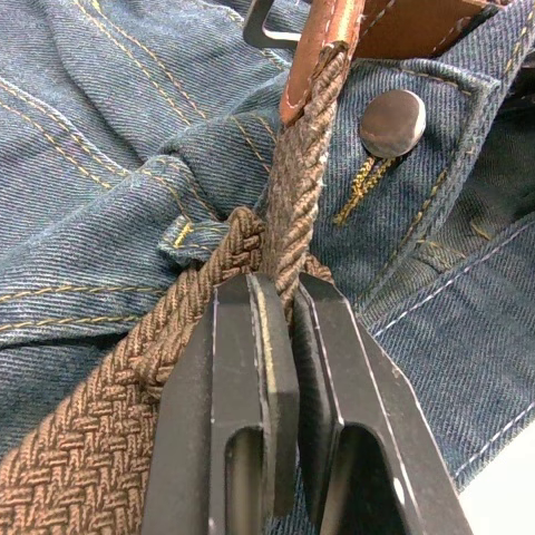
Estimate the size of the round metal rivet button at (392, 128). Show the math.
Real size ≈ 1.5 cm
Edges: (392, 90), (392, 157)
Apparent size = 157 - 90 = 67 px
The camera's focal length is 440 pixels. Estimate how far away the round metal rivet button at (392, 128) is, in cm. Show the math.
Distance from the camera = focal length * real size / apparent size = 440 * 1.5 / 67 = 9.9 cm
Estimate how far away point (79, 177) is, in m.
0.13
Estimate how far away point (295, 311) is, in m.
0.08
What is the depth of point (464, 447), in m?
0.10
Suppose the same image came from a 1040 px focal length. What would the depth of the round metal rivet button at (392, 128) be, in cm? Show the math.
Distance from the camera = focal length * real size / apparent size = 1040 * 1.5 / 67 = 23.3 cm
